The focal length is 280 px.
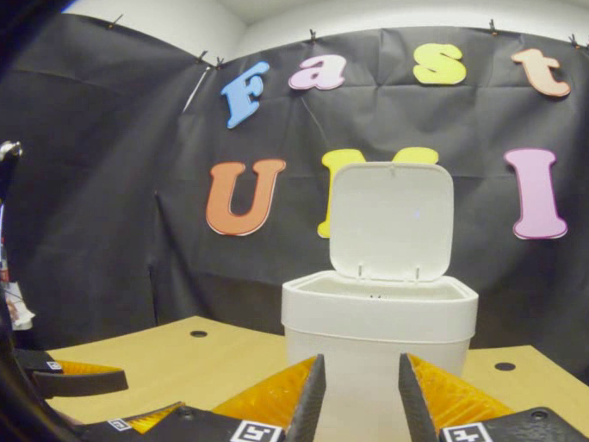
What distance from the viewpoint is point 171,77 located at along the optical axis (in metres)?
1.074

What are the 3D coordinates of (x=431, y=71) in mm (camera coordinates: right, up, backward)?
(430, 611, -745)

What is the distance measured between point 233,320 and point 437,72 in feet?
3.947

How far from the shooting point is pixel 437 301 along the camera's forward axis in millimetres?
203

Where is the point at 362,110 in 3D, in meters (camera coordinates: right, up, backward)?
(0.202, 0.421, -0.833)

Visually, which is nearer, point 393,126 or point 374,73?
point 393,126

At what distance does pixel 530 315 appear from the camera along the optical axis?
0.493 m

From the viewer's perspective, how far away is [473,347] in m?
0.569

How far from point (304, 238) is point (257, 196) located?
23.4cm

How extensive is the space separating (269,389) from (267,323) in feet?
2.615

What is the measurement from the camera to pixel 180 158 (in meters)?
1.109

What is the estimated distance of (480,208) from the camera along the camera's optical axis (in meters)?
0.595

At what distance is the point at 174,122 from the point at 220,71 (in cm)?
40.6

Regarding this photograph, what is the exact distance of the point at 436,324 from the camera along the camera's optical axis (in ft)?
0.648

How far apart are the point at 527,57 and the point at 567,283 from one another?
90.0cm

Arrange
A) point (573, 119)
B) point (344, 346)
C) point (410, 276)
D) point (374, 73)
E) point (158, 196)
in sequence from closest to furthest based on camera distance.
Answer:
point (344, 346)
point (410, 276)
point (573, 119)
point (374, 73)
point (158, 196)

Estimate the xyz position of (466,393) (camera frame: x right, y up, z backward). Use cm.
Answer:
(6.3, -7.8, -7.2)

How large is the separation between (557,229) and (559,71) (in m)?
0.685

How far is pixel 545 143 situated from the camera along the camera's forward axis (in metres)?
0.508

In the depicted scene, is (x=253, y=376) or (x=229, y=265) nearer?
(x=253, y=376)

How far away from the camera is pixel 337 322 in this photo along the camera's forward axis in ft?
0.758

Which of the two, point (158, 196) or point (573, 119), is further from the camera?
point (158, 196)

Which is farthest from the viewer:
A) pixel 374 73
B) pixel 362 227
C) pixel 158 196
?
pixel 158 196
